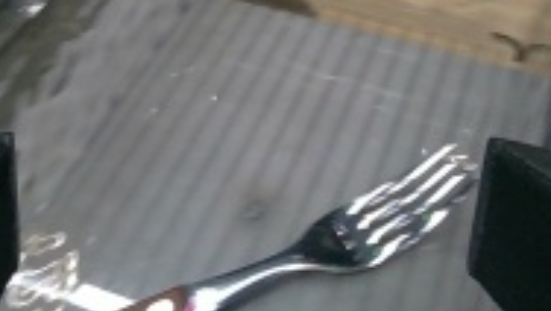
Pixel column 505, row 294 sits 98 millimetres from the camera.
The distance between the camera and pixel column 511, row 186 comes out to 95 millimetres.
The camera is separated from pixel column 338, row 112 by 269 millimetres.
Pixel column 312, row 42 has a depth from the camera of 293 millimetres.
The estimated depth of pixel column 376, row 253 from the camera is 225 millimetres.
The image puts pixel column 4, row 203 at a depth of 87 millimetres.
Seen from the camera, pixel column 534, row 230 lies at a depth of 91 millimetres.
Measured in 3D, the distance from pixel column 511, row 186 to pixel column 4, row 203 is 72 millimetres.
